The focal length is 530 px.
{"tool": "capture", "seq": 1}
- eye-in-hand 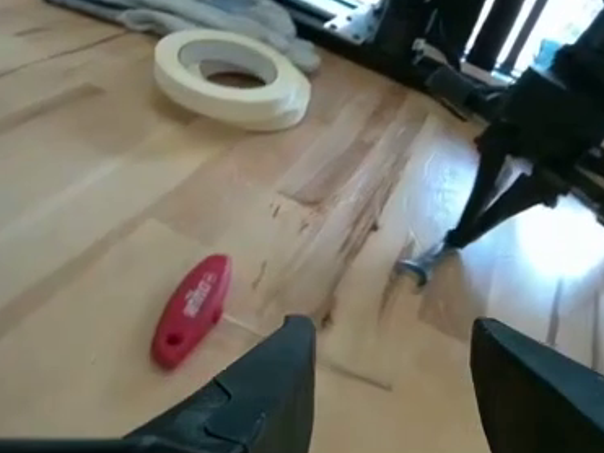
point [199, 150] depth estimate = 41 cm
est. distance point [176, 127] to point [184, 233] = 12 cm
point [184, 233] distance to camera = 33 cm
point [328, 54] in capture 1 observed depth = 63 cm
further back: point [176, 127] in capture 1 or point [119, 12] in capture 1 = point [119, 12] in capture 1
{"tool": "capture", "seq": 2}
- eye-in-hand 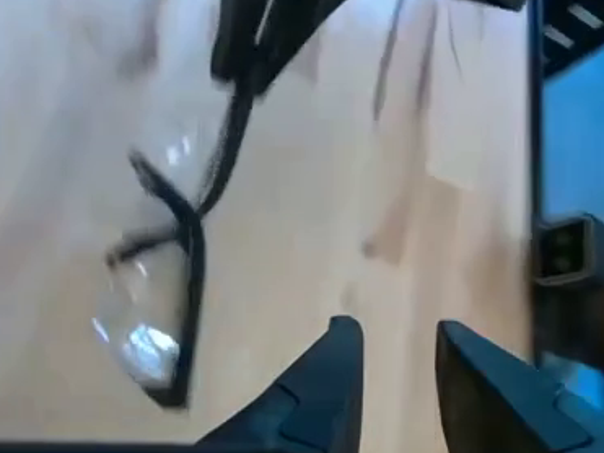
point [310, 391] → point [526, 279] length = 34 cm
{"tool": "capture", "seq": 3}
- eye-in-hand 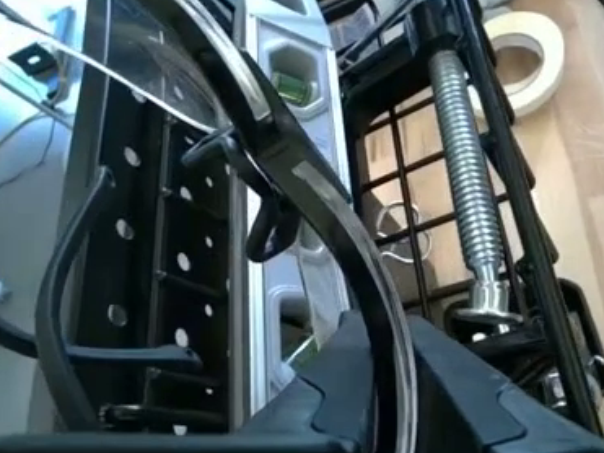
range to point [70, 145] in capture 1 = 37 cm
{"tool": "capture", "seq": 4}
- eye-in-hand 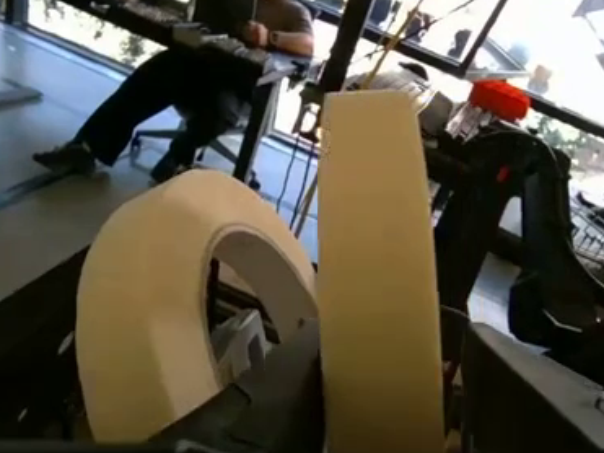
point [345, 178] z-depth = 9 cm
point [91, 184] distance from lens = 265 cm
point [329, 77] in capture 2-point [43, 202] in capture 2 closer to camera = point [43, 202] in capture 2
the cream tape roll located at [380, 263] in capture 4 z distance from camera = 8 cm
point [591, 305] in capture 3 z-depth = 46 cm
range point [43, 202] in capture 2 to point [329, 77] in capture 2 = 19 cm
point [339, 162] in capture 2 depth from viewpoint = 32 cm
